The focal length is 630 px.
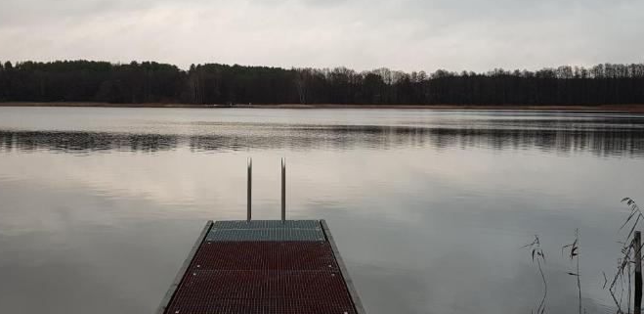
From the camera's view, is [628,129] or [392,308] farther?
[628,129]

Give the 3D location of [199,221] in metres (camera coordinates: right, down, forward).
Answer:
(-2.25, 1.18, 11.45)

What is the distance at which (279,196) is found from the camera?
47.1 ft

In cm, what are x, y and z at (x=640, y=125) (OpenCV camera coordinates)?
(2327, -234, 4741)

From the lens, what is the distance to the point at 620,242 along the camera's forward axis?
34.9 feet

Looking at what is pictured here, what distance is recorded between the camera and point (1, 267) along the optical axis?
8.10 meters

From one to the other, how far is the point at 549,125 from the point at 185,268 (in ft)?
145

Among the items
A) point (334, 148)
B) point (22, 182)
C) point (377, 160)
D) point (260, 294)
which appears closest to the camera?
point (260, 294)

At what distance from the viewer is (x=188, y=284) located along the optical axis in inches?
267

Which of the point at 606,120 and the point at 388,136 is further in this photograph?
the point at 606,120

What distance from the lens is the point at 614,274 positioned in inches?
343

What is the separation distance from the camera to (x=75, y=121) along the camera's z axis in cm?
4672

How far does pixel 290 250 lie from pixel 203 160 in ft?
41.6

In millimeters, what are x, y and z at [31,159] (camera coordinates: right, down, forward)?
(-9482, 102, 19990)

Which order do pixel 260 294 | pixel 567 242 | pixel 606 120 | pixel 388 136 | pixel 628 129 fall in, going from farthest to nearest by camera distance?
1. pixel 606 120
2. pixel 628 129
3. pixel 388 136
4. pixel 567 242
5. pixel 260 294

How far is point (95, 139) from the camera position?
2840 cm

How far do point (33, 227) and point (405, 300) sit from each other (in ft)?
22.0

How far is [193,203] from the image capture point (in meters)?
13.2

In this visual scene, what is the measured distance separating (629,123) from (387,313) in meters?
49.8

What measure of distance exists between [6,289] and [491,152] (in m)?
20.7

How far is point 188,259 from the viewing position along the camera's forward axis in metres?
7.71

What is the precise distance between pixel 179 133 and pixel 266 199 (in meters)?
21.1
